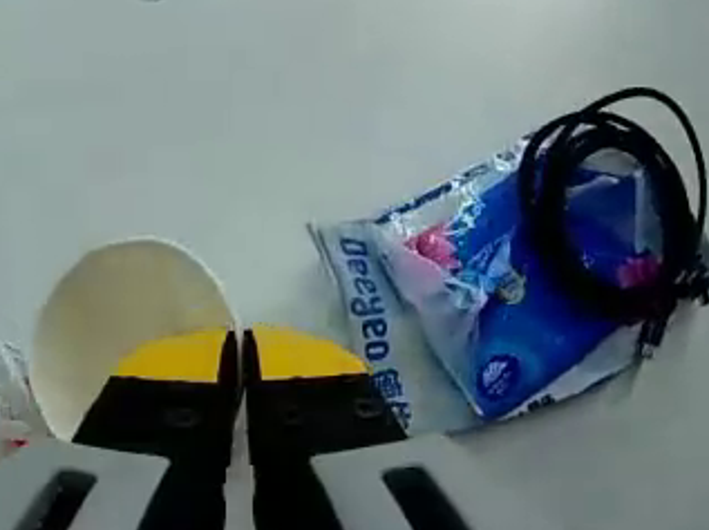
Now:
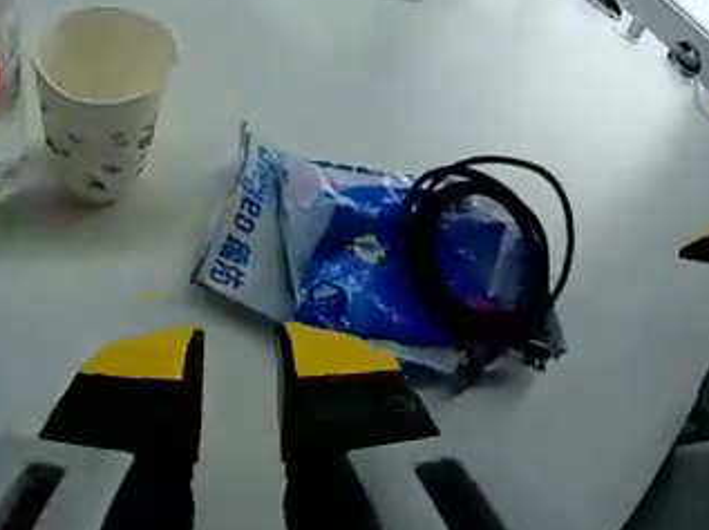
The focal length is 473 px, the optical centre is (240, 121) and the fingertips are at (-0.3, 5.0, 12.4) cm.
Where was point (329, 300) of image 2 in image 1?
[502, 378]
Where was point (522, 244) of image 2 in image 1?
[648, 176]
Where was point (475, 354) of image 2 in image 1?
[649, 333]
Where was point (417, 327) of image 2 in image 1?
[579, 336]
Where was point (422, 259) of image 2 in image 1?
[558, 252]
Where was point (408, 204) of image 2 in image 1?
[526, 200]
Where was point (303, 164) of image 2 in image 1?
[395, 230]
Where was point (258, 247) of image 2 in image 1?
[402, 363]
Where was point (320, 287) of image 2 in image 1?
[488, 368]
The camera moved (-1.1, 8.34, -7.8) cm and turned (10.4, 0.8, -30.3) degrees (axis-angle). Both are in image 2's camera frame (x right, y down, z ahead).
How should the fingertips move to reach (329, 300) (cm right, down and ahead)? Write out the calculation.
Match in image 1: (502, 378)
Lens distortion: too large to triangulate
Depth ≈ 20.2 cm
Right of the camera ≈ 4.1 cm
Down from the camera ≈ 8.2 cm
From the fingertips = (right, down, depth) − fingertips = (4.1, 8.2, 20.2) − (-0.3, 5.0, 12.4) = (4.4, 3.2, 7.8) cm
Between the fingers? no
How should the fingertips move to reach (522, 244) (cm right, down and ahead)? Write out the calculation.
Match in image 1: (648, 176)
Lens distortion: too large to triangulate
Depth ≈ 22.7 cm
Right of the camera ≈ 16.0 cm
Down from the camera ≈ 7.0 cm
From the fingertips = (right, down, depth) − fingertips = (16.0, 7.0, 22.7) − (-0.3, 5.0, 12.4) = (16.3, 2.0, 10.3) cm
Between the fingers? no
